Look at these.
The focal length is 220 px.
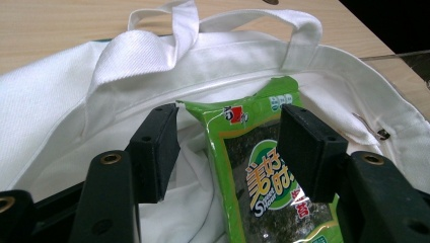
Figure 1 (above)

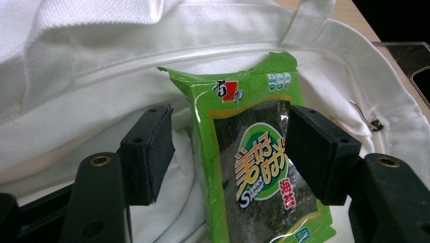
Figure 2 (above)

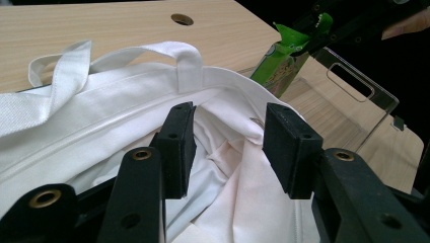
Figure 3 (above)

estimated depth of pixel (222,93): 23.4 cm
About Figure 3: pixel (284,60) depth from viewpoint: 24.9 cm
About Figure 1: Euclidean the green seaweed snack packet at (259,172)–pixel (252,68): 8.7 cm
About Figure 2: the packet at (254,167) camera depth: 13.9 cm
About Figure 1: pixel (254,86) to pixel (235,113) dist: 5.4 cm
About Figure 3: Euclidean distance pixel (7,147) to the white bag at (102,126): 6.1 cm
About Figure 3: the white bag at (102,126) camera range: 18.2 cm
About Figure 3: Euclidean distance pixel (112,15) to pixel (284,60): 33.1 cm
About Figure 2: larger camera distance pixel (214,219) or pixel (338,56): pixel (338,56)
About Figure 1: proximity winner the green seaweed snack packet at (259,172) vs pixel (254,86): the green seaweed snack packet at (259,172)
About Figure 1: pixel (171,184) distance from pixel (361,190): 13.9 cm
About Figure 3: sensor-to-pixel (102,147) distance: 18.5 cm
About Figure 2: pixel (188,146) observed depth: 15.9 cm
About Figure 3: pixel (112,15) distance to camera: 40.0 cm
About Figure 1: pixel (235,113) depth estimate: 15.2 cm
